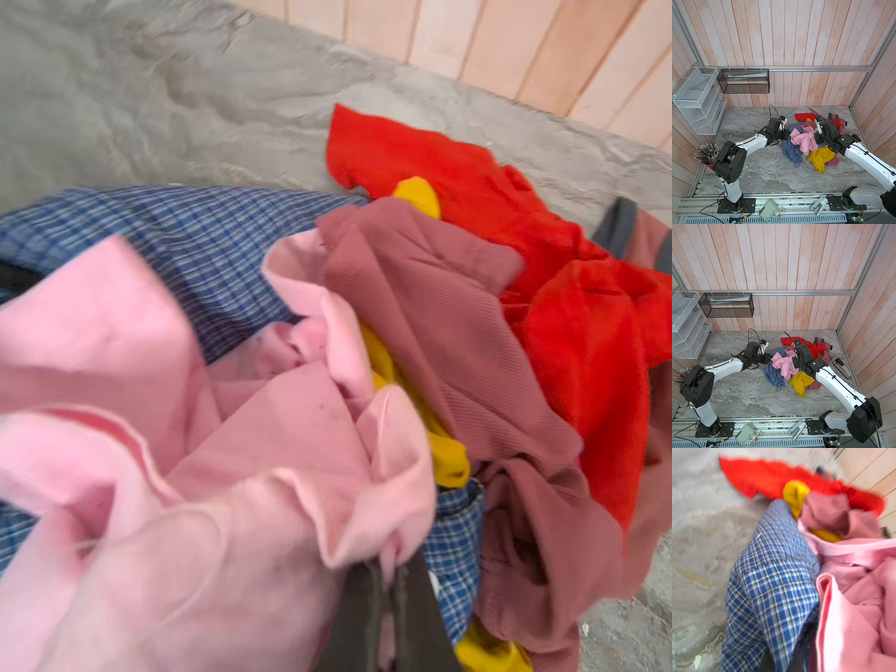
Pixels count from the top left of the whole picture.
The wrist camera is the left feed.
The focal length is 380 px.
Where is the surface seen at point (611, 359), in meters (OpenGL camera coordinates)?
(0.172, -0.014, -0.213)

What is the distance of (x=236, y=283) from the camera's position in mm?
208

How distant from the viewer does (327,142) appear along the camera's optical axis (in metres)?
0.37

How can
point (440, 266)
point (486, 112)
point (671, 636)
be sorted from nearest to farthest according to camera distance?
point (440, 266), point (671, 636), point (486, 112)

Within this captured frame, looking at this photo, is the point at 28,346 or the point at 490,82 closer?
the point at 28,346

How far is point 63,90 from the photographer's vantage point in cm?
37.5

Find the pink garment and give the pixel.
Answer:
(232, 525)

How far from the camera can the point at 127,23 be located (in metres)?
0.40

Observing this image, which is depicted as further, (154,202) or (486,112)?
(486,112)

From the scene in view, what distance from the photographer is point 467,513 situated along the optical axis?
163 mm

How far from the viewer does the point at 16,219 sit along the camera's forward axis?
0.594ft

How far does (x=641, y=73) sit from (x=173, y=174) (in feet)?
1.56

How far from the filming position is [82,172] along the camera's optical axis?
0.35 meters

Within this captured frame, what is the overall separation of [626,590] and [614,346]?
6.26 inches

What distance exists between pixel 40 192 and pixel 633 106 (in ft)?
1.93

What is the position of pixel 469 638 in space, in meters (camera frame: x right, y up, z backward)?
(0.064, -0.134, -0.172)

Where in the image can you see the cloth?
[197, 231]

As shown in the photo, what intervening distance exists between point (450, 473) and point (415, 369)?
0.05 m

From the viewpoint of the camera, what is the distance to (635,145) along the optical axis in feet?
1.26
